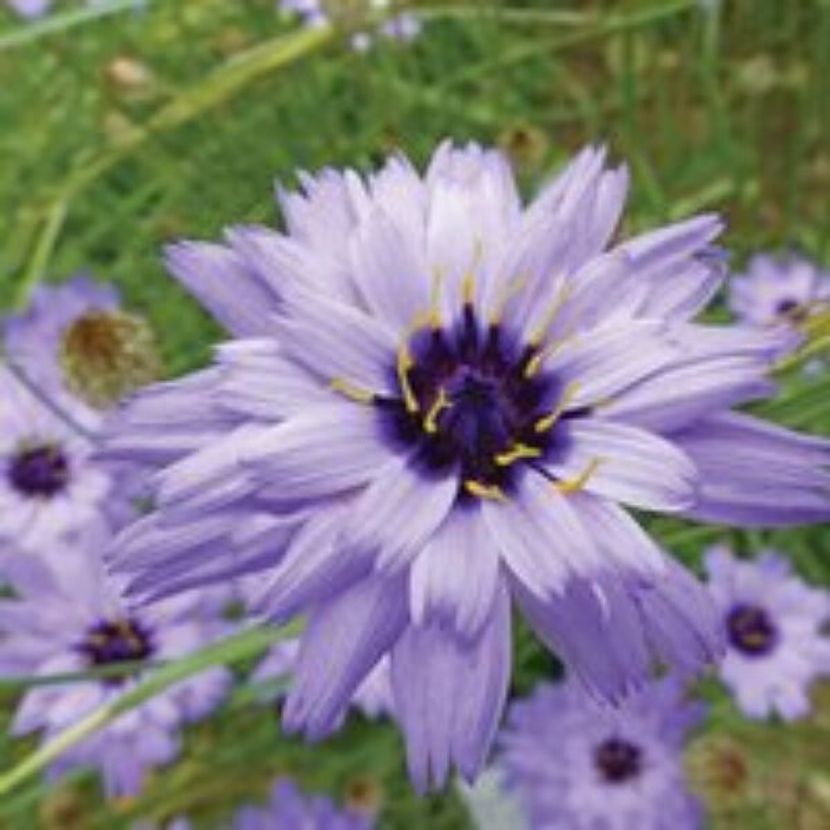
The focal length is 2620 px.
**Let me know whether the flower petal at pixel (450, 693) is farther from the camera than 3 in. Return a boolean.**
True

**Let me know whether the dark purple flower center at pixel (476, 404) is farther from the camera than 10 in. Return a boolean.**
False

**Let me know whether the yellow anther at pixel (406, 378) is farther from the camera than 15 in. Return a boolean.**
False

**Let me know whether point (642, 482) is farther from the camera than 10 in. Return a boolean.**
False

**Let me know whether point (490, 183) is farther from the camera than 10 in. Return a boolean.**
False

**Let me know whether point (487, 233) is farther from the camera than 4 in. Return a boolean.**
True

